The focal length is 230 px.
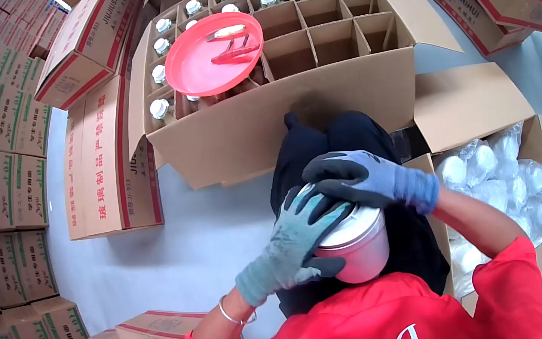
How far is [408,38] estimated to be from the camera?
389 millimetres

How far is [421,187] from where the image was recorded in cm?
23.6

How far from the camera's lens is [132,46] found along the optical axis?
918 mm

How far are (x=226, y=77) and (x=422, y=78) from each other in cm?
54.0

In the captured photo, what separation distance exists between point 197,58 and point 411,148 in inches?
25.34

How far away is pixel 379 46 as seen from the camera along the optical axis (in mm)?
551

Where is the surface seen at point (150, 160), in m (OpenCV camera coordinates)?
(-0.562, -0.044, 0.962)

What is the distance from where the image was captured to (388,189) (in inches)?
9.84

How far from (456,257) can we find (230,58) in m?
0.768

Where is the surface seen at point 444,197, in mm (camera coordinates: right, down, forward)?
(213, 33, 222)

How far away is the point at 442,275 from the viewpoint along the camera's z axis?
0.342 metres

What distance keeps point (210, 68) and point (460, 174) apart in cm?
67.0

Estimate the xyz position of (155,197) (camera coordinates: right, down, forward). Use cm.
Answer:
(-52.9, 12.1, 95.1)

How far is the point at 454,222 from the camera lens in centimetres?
22.5

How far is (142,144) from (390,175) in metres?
1.013

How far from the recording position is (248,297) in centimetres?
26.3

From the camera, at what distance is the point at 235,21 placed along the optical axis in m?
0.464

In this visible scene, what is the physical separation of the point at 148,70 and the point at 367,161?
64.8 cm
